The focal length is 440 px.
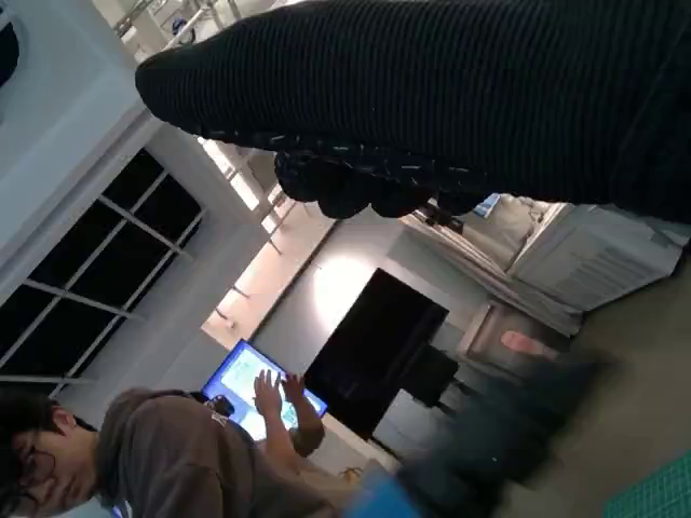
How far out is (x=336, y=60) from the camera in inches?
2.56

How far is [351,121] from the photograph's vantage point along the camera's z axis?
2.65 inches

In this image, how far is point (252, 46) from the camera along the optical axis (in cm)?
7.1

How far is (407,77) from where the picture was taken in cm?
6.2

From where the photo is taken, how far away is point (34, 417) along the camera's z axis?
695 mm

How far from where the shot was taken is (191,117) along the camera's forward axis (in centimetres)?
7.9

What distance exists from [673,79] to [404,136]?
0.106ft

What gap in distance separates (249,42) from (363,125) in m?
0.024

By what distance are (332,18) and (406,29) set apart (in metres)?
0.012

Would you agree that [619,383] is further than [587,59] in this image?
Yes

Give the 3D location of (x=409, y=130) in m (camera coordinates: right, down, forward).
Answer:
(0.010, -0.019, 0.065)

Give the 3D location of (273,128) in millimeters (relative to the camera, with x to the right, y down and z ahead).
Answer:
(-12, -22, 74)

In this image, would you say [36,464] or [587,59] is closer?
[587,59]

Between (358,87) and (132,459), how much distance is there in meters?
0.754

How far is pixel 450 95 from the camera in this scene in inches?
2.38

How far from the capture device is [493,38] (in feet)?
0.188

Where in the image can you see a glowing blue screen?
(240, 378)

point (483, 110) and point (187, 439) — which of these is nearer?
point (483, 110)
